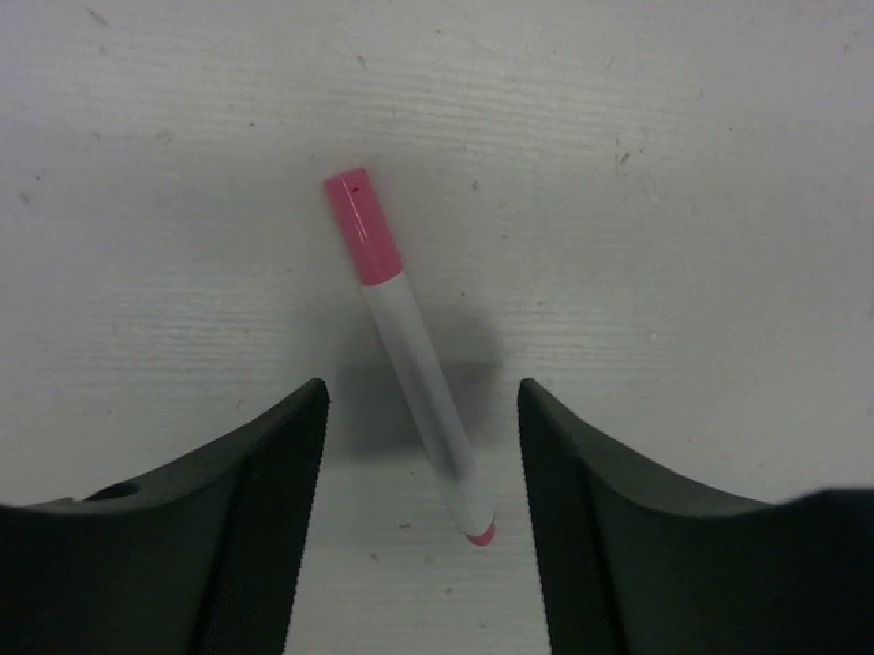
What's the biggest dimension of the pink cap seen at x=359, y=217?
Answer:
30mm
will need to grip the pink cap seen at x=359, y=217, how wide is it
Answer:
12mm
